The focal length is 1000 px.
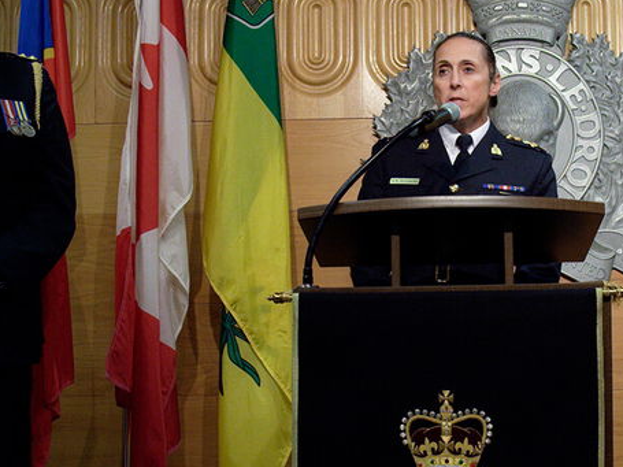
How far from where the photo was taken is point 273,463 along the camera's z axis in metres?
3.02

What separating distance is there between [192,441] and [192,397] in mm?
149

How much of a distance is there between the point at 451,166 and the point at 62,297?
1164mm

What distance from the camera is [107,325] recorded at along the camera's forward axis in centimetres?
357

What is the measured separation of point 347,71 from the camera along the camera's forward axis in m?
3.50

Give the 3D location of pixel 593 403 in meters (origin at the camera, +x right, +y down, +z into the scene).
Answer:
(0.52, 0.31, 1.78)

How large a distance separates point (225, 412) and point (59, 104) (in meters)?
0.99

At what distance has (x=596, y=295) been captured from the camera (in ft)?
5.90

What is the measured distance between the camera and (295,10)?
11.7ft

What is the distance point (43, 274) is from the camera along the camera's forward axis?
2.45 metres

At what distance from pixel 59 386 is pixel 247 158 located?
0.87 m

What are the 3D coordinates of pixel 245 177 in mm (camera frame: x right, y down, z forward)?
(-190, -168, 3173)

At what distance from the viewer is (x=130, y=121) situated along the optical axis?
3201mm

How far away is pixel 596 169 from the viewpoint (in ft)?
10.7

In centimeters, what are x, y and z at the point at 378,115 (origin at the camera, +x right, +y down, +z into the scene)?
(23, -40, 344)

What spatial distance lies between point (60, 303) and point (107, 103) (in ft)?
3.10

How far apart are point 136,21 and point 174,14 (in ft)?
1.17

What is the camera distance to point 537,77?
3.31 meters
